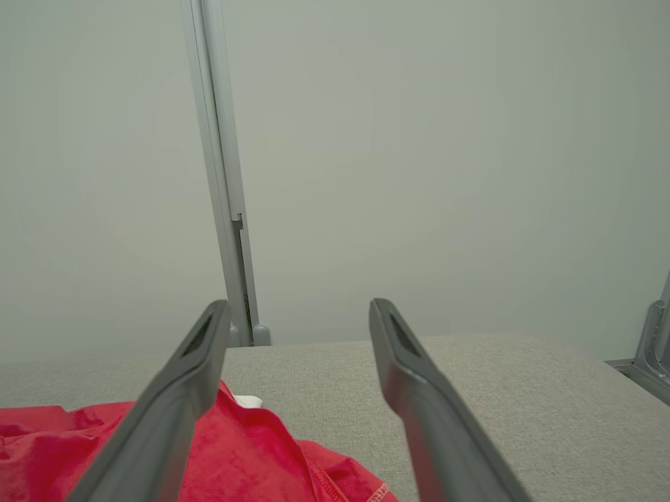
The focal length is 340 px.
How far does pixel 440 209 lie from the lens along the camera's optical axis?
2.455 feet

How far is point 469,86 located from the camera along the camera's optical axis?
0.69 m

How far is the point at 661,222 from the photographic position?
799 mm

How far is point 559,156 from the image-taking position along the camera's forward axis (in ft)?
2.43

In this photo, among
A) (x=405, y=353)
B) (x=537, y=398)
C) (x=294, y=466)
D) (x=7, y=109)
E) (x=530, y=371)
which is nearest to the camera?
(x=405, y=353)

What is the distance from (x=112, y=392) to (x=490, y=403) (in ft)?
1.29

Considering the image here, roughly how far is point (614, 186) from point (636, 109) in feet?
0.48

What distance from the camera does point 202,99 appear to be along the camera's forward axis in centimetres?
65.2

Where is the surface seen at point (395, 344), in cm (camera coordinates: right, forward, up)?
(1.5, 8.6, -2.3)

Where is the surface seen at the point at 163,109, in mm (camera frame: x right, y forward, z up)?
(-329, 648, 272)

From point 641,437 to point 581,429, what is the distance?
1.81 inches

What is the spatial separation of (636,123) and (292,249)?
0.72m

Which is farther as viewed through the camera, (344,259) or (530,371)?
(344,259)

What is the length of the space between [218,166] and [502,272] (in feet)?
2.12

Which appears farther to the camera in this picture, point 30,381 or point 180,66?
point 180,66

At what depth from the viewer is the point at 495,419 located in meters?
0.31

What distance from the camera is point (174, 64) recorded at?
2.072 feet

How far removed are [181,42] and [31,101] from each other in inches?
12.70

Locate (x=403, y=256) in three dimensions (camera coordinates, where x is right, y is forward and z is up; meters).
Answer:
(0.146, 0.767, -0.013)

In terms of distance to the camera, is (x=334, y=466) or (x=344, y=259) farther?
(x=344, y=259)

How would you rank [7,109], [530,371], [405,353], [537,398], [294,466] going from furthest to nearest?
1. [7,109]
2. [530,371]
3. [537,398]
4. [294,466]
5. [405,353]

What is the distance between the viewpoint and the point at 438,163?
28.49 inches

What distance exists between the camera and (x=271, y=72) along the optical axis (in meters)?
0.65
